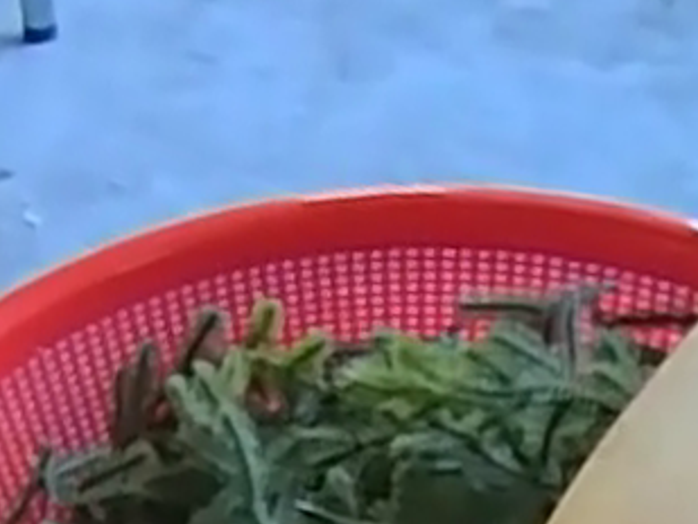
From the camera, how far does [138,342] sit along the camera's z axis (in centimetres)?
69.4

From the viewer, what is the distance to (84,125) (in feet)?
6.07

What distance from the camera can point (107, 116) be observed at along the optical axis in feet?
6.10

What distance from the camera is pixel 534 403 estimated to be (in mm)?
543

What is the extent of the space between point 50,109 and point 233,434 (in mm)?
1393

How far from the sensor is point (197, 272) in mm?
705

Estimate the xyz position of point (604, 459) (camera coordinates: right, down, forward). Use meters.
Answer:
(0.056, 0.043, 0.372)

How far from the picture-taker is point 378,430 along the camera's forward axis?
23.94 inches

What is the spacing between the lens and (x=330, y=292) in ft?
2.33

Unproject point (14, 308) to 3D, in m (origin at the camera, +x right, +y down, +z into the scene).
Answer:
(-0.134, 0.019, 0.651)

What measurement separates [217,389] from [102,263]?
10.7 cm

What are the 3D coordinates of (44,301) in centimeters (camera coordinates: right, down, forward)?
(-12.3, 1.6, 65.9)

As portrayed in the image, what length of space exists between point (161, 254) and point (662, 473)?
1.214ft

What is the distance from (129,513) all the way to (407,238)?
17.6cm

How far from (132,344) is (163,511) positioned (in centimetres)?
9.9

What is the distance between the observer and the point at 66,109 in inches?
74.87

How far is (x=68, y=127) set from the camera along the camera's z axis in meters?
1.86

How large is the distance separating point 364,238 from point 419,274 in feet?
0.10
